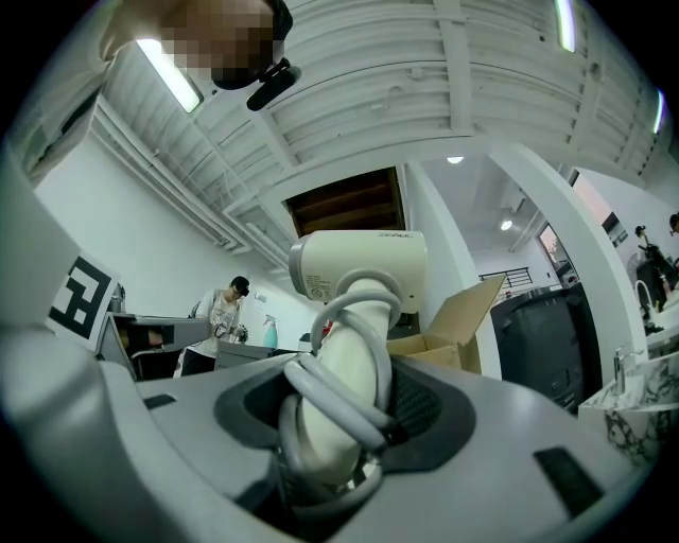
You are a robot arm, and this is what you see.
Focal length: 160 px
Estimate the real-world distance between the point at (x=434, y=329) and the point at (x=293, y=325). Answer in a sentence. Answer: The segment joining the point at (x=434, y=329) and the point at (x=293, y=325) has a length of 11.4 ft.
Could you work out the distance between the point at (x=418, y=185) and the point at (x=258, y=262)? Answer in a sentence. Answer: Between the point at (x=418, y=185) and the point at (x=258, y=262), the distance is 9.7 ft.
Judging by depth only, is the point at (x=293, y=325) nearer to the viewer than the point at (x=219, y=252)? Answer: no
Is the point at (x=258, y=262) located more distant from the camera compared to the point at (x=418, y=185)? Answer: yes
